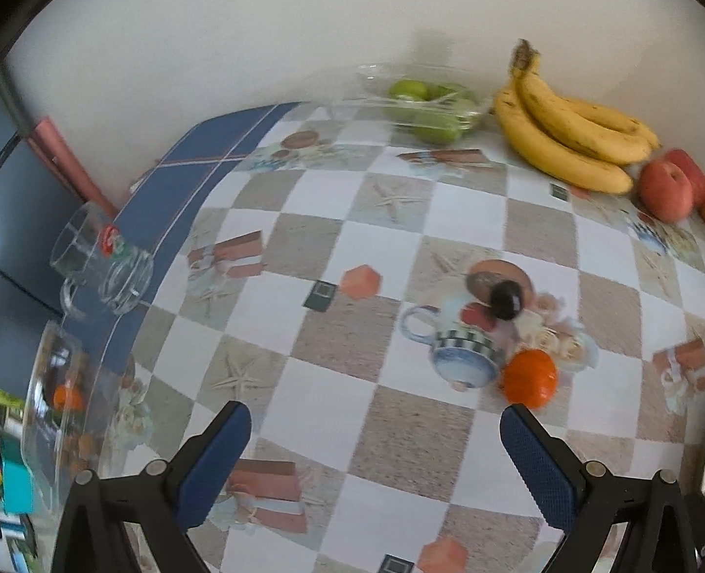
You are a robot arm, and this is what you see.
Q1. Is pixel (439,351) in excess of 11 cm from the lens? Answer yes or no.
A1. Yes.

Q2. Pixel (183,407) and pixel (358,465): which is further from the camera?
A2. Pixel (183,407).

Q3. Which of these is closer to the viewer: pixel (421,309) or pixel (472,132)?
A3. Pixel (421,309).

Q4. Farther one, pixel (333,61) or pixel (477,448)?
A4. Pixel (333,61).

